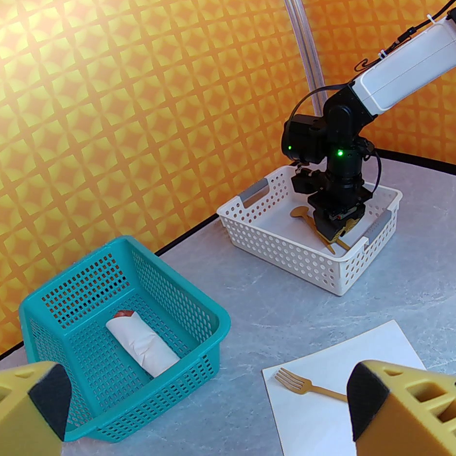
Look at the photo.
1. If the image were cropped to keep only x < width / 2, would the utensil handle seen at (x=328, y=393) be cut out?
A: no
B: yes
B: yes
2. Would a leftward sideways sweep of the gripper, in the camera's view, be the direction that could clip the utensil handle seen at (x=328, y=393)?
A: no
B: yes
A: no
